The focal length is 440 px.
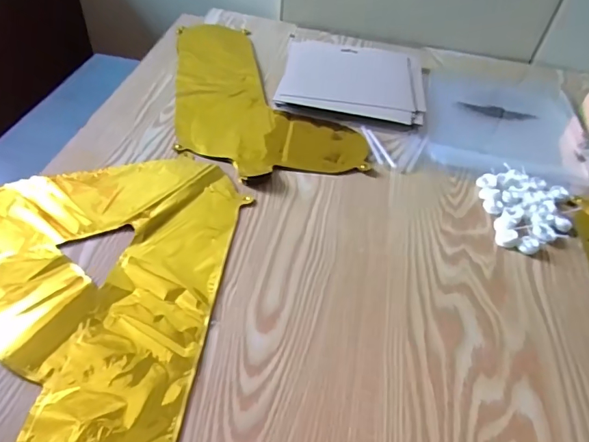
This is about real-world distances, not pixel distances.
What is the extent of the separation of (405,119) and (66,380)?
0.52m

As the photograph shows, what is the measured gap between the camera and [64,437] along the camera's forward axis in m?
0.30

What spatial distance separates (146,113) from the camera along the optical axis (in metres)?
0.60

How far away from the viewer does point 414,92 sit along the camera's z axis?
66.5cm

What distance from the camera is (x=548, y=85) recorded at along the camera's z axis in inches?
29.05

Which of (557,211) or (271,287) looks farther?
(557,211)

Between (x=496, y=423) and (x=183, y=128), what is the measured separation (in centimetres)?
47.4

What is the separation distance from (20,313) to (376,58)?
631 millimetres

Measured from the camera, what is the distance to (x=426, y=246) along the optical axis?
475mm

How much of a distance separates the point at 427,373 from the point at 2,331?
0.36m

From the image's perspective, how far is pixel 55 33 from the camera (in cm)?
115.8

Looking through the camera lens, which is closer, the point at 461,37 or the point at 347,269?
the point at 347,269

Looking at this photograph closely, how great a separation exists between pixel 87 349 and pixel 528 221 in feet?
1.56

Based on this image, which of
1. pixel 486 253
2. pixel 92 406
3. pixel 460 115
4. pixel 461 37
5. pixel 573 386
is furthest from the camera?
pixel 461 37

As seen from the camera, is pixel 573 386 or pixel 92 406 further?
pixel 573 386

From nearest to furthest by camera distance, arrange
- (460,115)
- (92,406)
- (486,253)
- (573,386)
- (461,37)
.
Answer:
(92,406)
(573,386)
(486,253)
(460,115)
(461,37)

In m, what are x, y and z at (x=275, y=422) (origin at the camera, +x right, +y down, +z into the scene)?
(-0.015, 0.152, 0.330)

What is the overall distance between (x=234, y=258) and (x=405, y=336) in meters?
0.18

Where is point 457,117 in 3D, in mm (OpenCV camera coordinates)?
(240, -153, 656)

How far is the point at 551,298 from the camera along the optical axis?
0.44 meters

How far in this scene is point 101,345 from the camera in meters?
0.36

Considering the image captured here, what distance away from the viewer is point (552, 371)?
15.17 inches

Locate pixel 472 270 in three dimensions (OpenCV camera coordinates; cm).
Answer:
(18.1, 5.1, 45.6)
